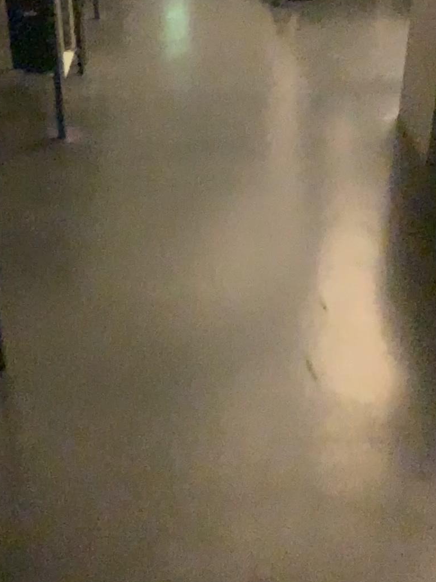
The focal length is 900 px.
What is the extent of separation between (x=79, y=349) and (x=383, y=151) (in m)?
1.59

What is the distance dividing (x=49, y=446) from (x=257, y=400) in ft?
1.61

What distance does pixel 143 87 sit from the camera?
3894 millimetres

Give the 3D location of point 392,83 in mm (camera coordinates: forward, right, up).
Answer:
(3995, 765, 912)

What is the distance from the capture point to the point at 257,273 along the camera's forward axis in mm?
2597

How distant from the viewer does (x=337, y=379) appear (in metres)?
2.20

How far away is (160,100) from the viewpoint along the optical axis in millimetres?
3773

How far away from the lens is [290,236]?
2.79 meters

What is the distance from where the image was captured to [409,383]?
7.18 feet

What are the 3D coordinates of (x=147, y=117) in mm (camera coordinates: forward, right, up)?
(3613, -285, 702)

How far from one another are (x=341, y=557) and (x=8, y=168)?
201 cm

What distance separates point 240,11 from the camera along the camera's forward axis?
4853 mm

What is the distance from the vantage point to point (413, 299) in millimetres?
2502

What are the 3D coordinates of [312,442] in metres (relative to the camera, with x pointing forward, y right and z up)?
(2.01, 0.20, -0.33)

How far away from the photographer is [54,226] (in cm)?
281
